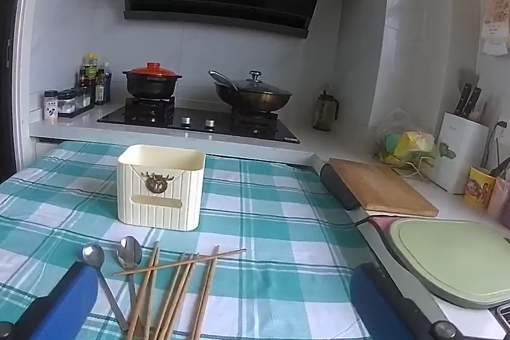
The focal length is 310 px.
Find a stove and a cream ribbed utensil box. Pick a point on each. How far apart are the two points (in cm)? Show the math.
Stove: pixel (154, 113), depth ≈ 120.7 cm
Cream ribbed utensil box: pixel (160, 182), depth ≈ 54.1 cm
Offset across the image ≈ 30.6 cm
Depth offset = 120.7 − 54.1 = 66.6 cm
Distance = √(offset across the image² + depth offset²) = √(30.6² + 66.6²) = 73.3 cm
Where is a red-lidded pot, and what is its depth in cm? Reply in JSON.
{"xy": [149, 81], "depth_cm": 115.3}
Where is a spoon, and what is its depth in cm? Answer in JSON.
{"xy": [91, 252], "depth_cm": 44.4}
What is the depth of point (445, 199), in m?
0.74
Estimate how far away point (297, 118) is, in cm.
154.9
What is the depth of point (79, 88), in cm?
118.4
